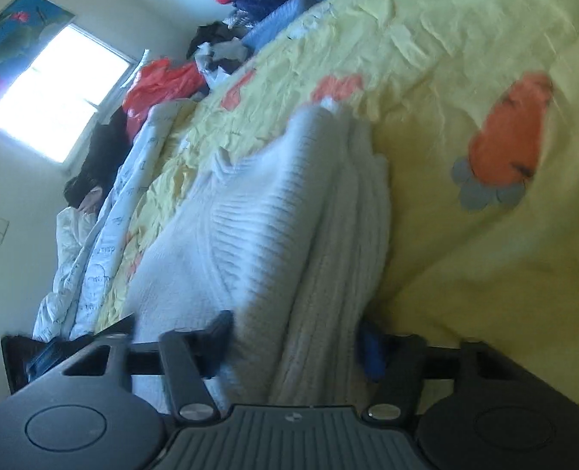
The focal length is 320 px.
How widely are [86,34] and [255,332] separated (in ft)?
9.421

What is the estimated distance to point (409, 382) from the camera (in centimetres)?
6.5

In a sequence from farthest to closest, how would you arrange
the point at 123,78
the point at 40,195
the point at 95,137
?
the point at 123,78, the point at 40,195, the point at 95,137

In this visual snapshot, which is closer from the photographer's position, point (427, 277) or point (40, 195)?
point (427, 277)

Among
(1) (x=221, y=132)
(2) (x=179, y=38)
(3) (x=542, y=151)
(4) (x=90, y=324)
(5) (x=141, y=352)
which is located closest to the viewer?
(5) (x=141, y=352)

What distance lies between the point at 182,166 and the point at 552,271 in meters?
0.553

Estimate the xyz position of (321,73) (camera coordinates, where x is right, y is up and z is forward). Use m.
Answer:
(0.036, 0.184, 0.331)

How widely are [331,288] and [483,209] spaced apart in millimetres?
80

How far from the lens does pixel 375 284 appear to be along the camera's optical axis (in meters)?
0.132

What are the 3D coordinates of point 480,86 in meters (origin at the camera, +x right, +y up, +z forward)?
(0.116, 0.091, 0.154)

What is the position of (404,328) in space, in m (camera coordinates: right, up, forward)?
(0.052, -0.042, 0.134)

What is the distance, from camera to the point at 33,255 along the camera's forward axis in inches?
61.94

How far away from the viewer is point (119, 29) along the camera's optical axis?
1.986 meters

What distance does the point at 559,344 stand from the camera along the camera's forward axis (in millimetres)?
80

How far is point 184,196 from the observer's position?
471mm

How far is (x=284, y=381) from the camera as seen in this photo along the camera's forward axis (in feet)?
0.350

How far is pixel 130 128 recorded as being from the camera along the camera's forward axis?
1024 millimetres

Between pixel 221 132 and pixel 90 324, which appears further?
pixel 90 324

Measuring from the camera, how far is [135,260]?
1.807ft

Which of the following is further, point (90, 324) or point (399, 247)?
point (90, 324)

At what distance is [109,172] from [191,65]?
0.482 m

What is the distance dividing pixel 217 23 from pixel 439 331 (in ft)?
9.165

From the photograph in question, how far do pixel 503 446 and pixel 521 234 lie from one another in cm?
9.8
